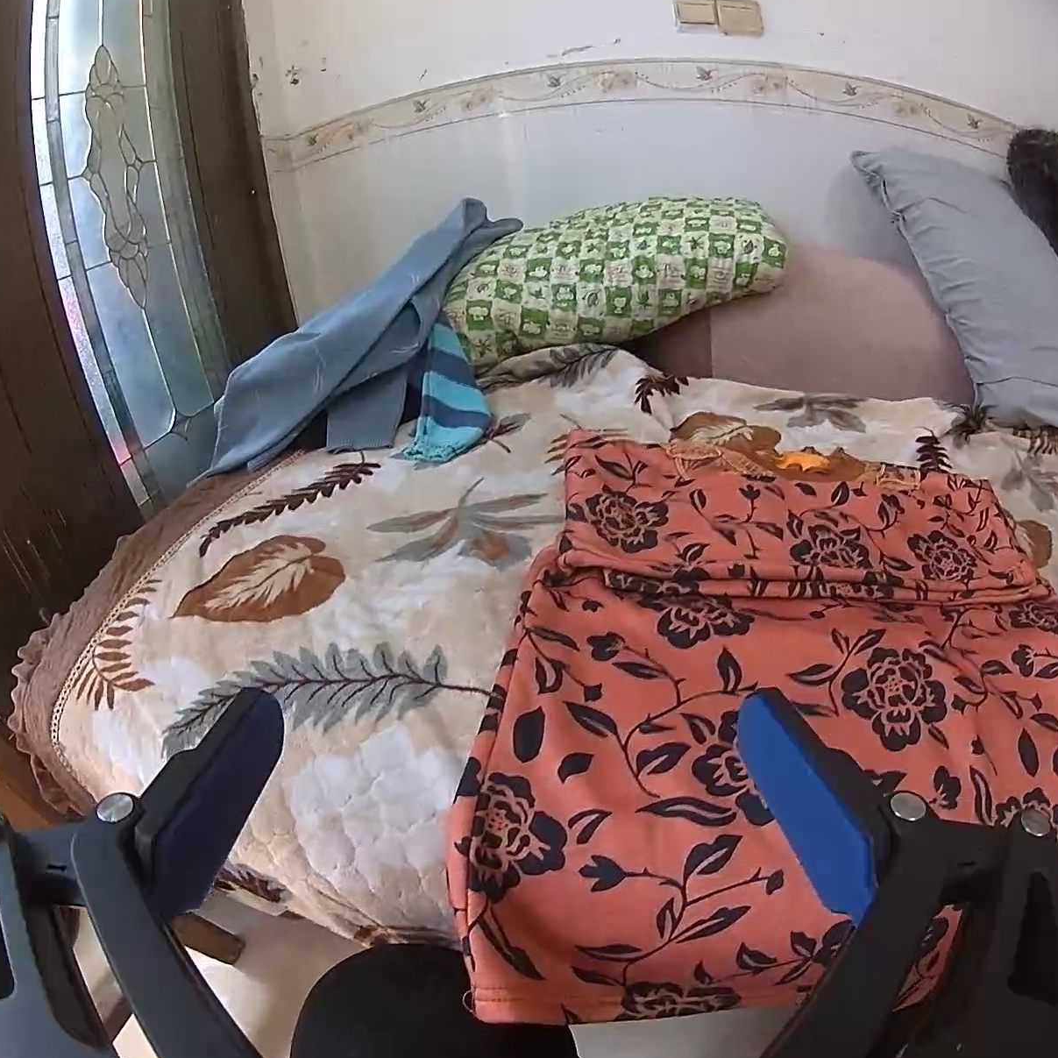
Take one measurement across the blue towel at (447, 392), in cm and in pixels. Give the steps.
True size ≈ 8.7 cm
Edge pixels: (421, 385), (485, 402)
Size in pixels = √((485 - 421)² + (402 - 385)²) = 66 px
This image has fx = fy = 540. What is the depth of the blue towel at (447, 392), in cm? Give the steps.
Distance from the camera = focal length × true size / size in pixels = 540 × 8.7 / 66 = 71.2 cm
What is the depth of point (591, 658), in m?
0.322
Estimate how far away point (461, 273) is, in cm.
73.0
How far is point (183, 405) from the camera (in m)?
0.951
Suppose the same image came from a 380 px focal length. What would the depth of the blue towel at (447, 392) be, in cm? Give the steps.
Distance from the camera = focal length × true size / size in pixels = 380 × 8.7 / 66 = 50.1 cm
